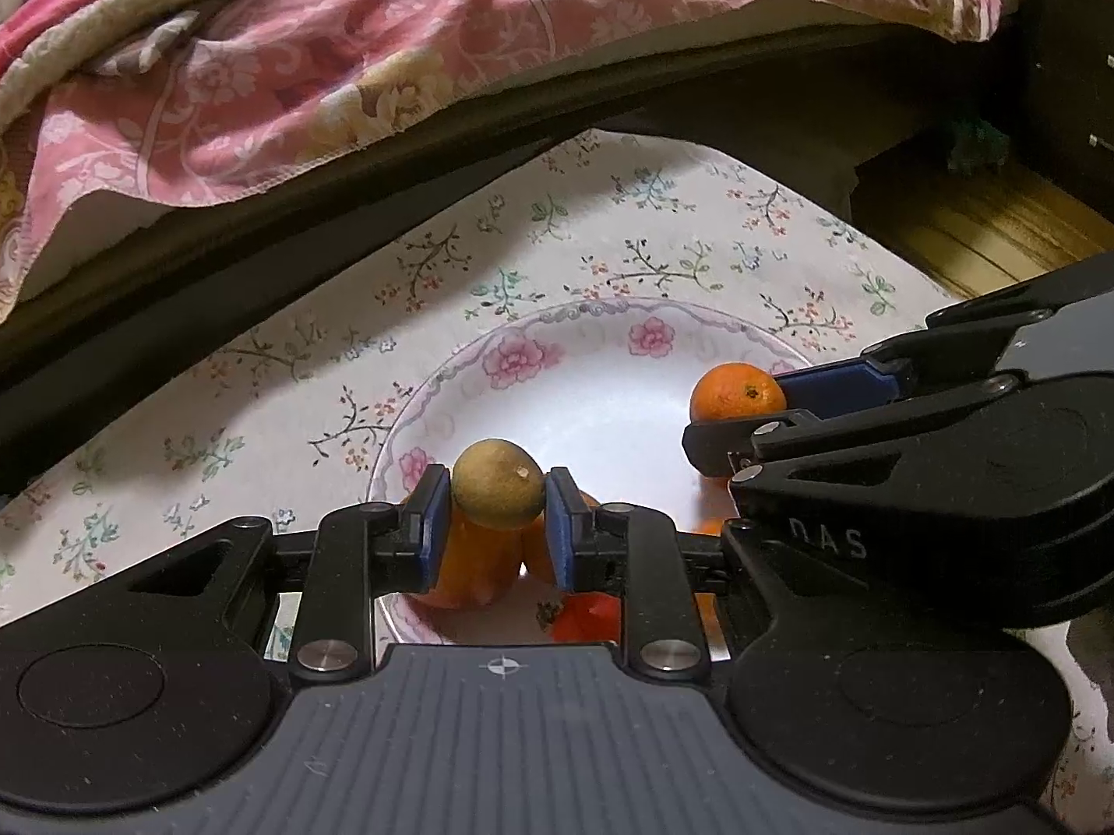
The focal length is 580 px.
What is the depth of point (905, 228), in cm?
76.5
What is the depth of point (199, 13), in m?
0.232
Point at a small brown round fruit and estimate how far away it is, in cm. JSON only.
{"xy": [497, 484], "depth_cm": 14.8}
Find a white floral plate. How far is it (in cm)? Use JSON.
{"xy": [544, 359], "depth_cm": 24.9}
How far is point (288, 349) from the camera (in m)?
0.300
